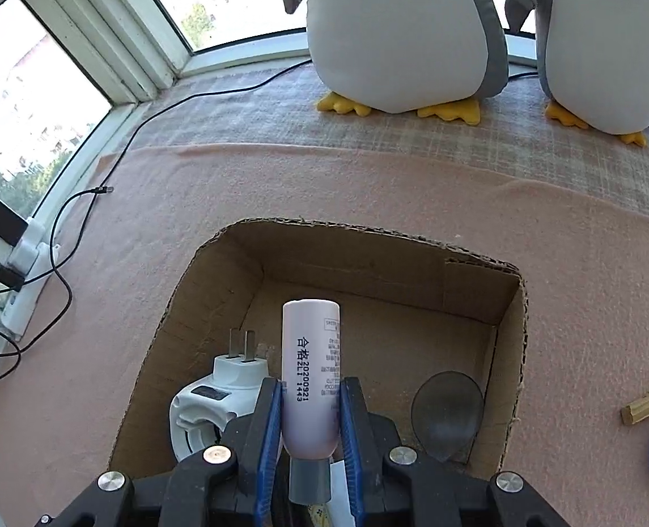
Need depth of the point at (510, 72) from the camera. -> 28.5 cm
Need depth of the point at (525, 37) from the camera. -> 27.6 cm
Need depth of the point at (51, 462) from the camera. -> 21.7 cm
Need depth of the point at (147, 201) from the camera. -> 33.7 cm
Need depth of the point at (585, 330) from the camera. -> 16.1 cm
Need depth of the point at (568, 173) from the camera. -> 21.4 cm
